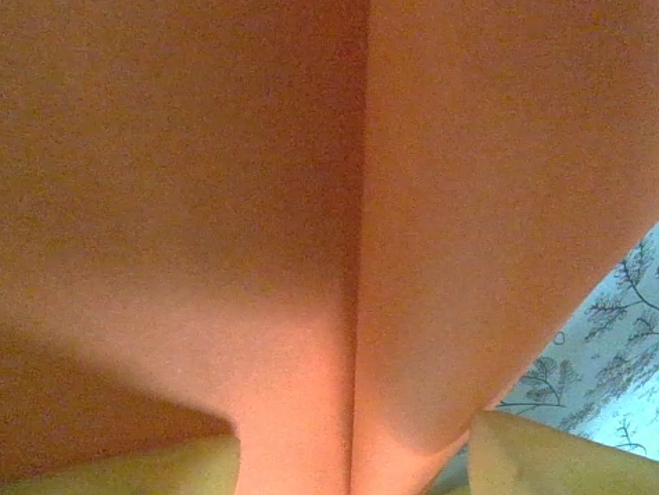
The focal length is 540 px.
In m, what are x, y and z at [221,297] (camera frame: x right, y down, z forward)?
(-0.014, 0.007, 0.072)

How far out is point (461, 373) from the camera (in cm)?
10.2

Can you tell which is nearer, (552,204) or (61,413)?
(61,413)

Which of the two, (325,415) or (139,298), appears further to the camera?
(325,415)

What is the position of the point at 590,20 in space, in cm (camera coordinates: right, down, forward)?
(4.0, -3.5, 8.2)

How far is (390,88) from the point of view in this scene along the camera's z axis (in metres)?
0.068

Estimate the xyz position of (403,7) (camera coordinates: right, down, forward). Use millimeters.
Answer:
(9, -29, 64)

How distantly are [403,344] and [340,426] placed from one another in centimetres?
2.1

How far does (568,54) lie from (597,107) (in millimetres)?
16

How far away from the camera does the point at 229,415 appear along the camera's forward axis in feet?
0.275

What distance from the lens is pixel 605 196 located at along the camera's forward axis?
0.110 m

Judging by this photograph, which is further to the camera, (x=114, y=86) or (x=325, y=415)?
(x=325, y=415)

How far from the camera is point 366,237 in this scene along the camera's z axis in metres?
0.080

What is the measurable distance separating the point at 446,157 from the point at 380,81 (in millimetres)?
17

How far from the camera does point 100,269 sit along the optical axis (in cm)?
6.2

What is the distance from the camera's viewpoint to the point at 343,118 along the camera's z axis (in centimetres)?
6.8

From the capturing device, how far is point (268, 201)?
0.069m

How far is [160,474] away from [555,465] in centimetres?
5.2

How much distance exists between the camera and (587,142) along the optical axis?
0.318 feet

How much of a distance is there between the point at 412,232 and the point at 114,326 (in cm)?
4.4
